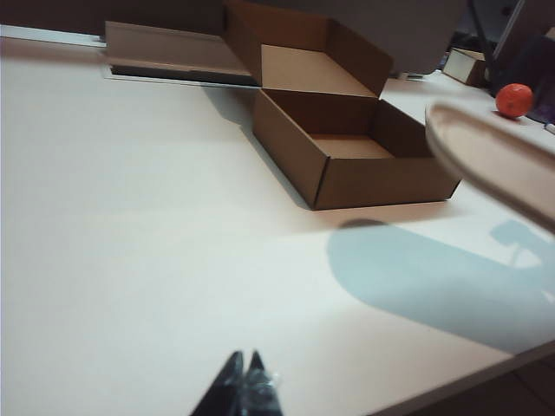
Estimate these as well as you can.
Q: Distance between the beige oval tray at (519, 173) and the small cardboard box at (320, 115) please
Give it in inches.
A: ~12.4 inches
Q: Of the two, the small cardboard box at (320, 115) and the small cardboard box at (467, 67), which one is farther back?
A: the small cardboard box at (467, 67)
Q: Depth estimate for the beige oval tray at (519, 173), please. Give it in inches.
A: ~12.0 inches
